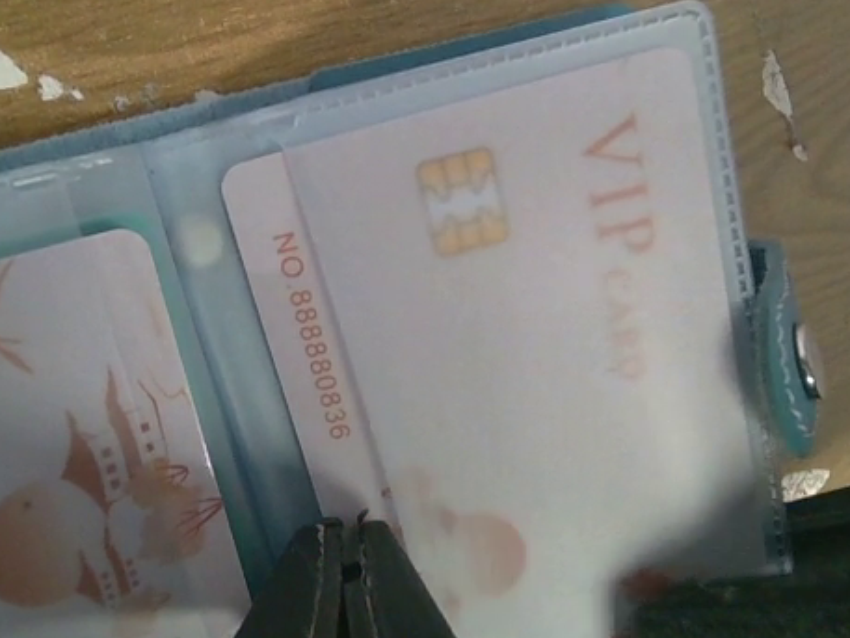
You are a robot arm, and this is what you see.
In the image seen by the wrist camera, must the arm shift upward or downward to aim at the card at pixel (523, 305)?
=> Up.
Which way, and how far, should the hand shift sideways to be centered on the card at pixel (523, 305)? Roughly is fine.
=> 2 centimeters right.
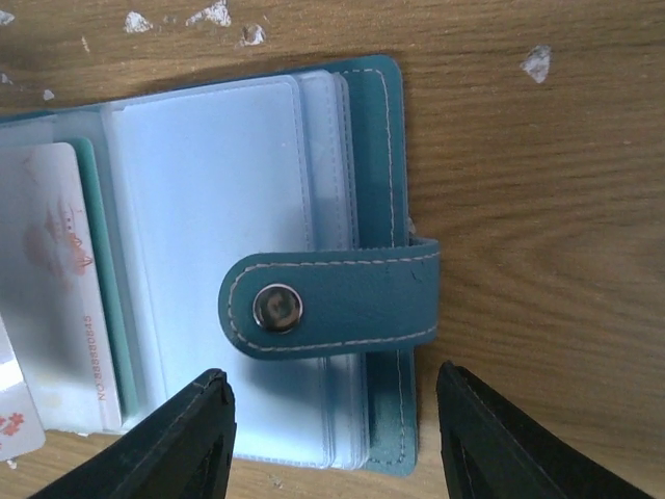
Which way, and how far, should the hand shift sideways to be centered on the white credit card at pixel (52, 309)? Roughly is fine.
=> 9 centimeters left.
